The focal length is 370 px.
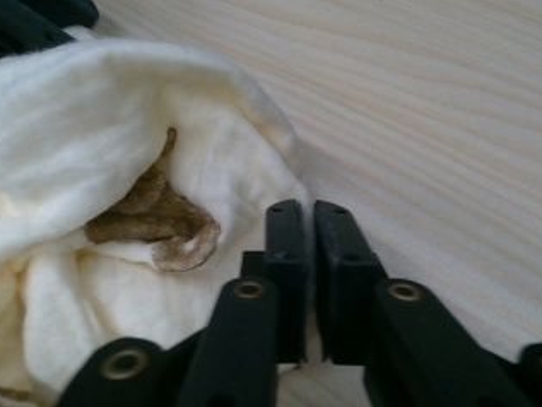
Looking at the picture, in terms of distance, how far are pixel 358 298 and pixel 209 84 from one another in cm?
8.4

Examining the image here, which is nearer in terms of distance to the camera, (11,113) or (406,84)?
(11,113)

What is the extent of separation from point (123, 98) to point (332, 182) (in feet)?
0.250

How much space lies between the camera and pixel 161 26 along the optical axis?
0.588 feet

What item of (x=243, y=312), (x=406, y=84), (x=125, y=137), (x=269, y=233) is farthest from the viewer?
(x=406, y=84)

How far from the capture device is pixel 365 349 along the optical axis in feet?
0.243

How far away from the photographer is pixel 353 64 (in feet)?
0.543

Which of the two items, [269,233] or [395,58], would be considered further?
[395,58]

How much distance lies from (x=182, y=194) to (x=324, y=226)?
0.179 ft

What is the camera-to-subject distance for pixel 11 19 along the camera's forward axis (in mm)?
110

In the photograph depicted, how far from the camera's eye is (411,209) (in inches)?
5.24

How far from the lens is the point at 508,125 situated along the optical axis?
0.149 meters

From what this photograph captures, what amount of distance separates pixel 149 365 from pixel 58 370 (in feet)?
0.170

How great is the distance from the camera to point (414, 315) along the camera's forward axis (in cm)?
6.2

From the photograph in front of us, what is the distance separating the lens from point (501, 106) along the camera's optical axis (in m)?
0.153

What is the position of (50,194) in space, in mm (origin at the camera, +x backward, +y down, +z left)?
(-97, -2, 58)

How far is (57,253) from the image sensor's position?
106 mm

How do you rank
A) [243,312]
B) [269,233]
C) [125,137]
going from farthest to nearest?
[125,137] → [269,233] → [243,312]

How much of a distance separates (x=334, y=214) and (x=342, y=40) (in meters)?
0.112

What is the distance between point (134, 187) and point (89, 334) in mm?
46

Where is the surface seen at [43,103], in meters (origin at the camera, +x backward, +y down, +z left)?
(-0.093, -0.025, 0.058)

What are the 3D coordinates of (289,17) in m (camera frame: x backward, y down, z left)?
(-0.180, -0.090, -0.009)
